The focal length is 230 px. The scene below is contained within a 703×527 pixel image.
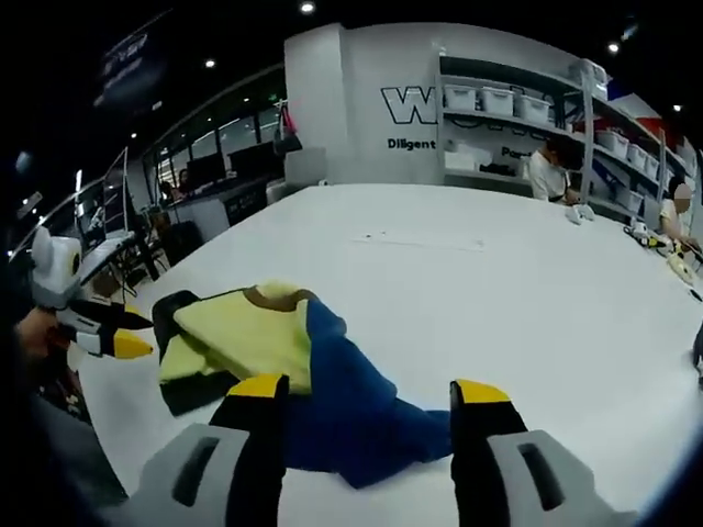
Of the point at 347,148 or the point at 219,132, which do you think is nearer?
the point at 347,148

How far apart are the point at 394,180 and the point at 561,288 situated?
3.052ft

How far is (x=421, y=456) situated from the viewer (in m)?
0.117

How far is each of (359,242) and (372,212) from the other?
192mm

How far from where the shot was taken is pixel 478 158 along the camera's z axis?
5.798 ft

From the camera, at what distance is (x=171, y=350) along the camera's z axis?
203 mm

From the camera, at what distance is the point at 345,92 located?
6.107 ft

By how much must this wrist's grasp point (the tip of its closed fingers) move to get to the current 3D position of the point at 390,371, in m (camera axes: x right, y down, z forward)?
(0.014, 0.038, 0.080)

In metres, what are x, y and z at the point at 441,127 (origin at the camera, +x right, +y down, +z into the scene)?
(0.628, -1.210, 1.552)

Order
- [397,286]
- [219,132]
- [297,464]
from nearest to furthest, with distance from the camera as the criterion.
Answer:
[297,464], [397,286], [219,132]

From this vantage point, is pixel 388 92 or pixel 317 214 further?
pixel 388 92

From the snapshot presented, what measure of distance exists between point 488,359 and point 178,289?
20.98 inches

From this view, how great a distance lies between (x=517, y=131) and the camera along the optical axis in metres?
1.754

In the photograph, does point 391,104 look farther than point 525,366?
Yes

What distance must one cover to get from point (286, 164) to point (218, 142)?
2285 millimetres

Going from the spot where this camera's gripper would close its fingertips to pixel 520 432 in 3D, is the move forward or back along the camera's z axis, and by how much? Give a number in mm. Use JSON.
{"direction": "back", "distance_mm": 78}

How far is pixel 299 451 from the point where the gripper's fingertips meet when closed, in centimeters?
10.0

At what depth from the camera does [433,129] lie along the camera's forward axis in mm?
2046

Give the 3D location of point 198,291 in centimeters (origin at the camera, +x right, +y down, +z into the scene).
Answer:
(-30.8, 3.1, 34.8)

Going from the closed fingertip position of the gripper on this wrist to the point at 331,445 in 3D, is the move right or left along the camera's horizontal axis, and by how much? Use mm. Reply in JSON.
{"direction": "left", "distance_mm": 35}

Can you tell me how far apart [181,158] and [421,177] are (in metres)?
4.695

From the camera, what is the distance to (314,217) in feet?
2.025

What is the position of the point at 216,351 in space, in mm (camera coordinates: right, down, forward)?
(-150, 78, 191)

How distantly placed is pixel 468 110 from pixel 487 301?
1898 millimetres

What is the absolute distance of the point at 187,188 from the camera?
200.7 centimetres

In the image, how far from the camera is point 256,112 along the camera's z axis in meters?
2.647

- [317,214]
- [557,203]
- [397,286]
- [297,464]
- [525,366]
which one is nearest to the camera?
[297,464]
